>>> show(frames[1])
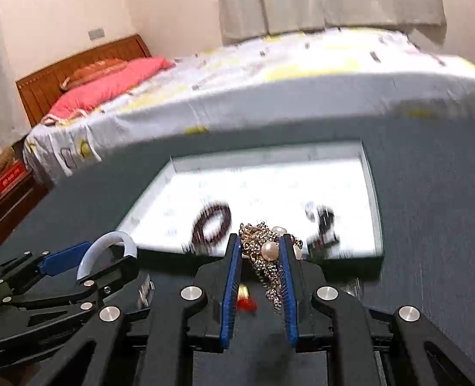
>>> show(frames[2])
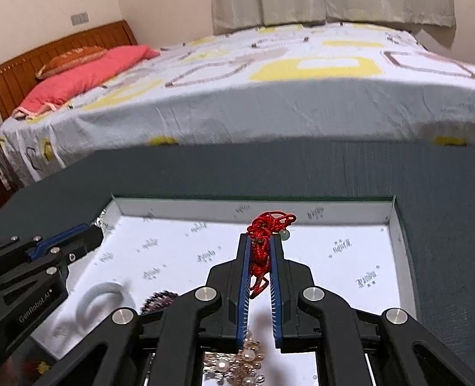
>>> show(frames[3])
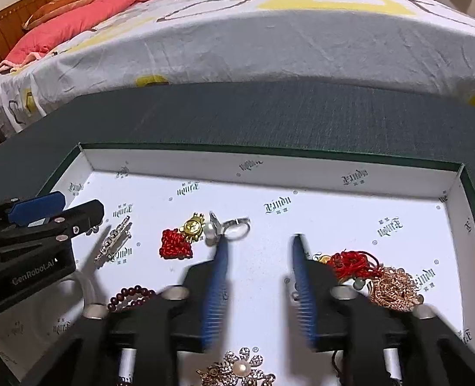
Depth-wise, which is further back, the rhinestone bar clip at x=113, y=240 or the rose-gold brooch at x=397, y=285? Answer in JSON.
{"value": "rhinestone bar clip"}

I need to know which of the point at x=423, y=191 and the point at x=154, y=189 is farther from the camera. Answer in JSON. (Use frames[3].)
{"value": "point at x=154, y=189"}

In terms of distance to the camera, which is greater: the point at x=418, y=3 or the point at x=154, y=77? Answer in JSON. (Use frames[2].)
{"value": "point at x=418, y=3"}

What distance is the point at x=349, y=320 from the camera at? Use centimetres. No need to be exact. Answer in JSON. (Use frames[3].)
{"value_cm": 6}

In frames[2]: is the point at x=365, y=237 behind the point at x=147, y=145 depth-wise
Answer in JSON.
{"value": false}

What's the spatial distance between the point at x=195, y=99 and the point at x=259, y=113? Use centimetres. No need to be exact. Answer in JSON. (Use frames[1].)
{"value_cm": 19}

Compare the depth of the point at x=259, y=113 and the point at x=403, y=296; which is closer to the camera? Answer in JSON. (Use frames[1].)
{"value": "point at x=403, y=296"}

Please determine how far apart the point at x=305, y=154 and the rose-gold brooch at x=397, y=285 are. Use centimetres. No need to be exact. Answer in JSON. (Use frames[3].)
{"value_cm": 10}

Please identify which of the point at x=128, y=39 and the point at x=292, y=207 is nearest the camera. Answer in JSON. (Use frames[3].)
{"value": "point at x=292, y=207"}

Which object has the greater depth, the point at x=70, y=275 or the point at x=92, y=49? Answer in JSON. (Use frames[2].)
{"value": "point at x=92, y=49"}

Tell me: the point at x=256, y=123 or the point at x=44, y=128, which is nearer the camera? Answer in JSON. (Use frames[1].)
{"value": "point at x=256, y=123"}

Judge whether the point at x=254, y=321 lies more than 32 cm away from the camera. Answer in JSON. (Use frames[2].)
{"value": false}

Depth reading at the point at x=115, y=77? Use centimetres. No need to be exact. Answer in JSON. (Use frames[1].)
{"value_cm": 136}

